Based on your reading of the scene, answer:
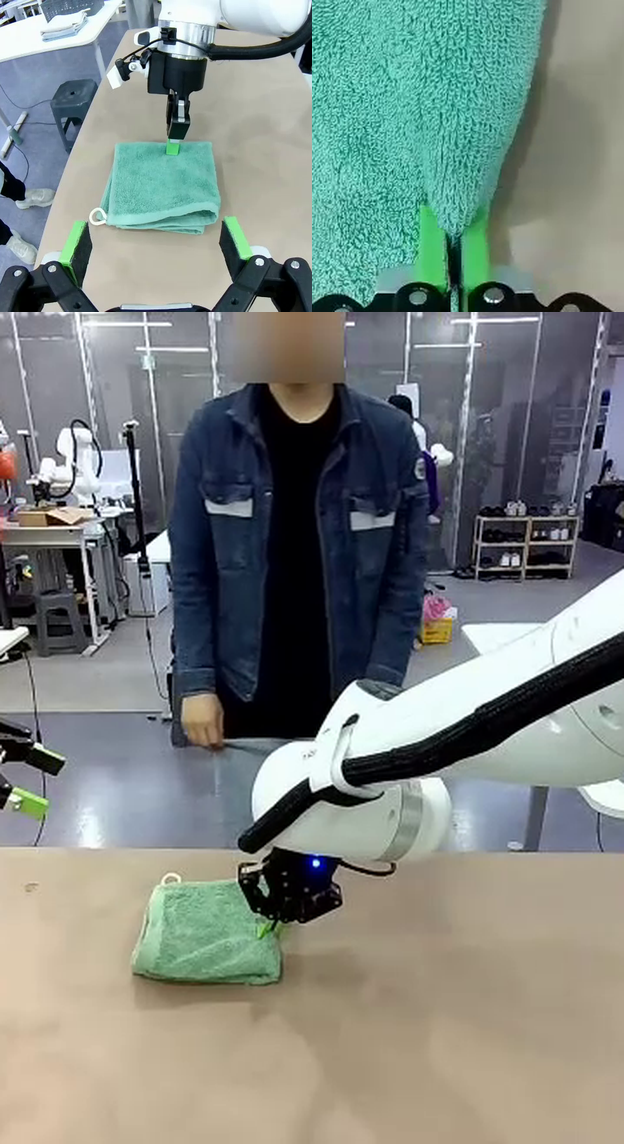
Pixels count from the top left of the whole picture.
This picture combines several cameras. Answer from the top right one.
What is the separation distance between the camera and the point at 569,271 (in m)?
0.166

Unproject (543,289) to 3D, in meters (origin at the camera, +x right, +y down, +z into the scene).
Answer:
(0.028, 0.049, 0.172)

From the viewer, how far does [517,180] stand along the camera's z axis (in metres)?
0.162

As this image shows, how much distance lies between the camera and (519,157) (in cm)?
15.9

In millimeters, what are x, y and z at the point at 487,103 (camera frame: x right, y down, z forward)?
(5, -14, 129)

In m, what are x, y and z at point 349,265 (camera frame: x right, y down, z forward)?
(-0.041, 0.039, 0.163)

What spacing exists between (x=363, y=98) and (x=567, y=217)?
77mm

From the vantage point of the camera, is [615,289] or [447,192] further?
[615,289]

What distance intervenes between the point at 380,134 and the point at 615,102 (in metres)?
0.072

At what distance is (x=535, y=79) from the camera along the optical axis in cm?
14.9

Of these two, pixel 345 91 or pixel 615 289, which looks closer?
pixel 345 91

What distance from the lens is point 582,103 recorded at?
146 mm

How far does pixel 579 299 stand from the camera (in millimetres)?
106

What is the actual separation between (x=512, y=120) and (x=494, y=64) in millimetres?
17

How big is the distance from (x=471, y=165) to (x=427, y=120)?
1.8 centimetres

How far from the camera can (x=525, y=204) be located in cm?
16.4

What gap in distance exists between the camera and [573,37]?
140 mm

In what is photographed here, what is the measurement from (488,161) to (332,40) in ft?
0.192

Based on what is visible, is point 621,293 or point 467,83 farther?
point 621,293

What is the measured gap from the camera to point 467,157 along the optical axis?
0.134m

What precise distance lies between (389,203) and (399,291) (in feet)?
0.146
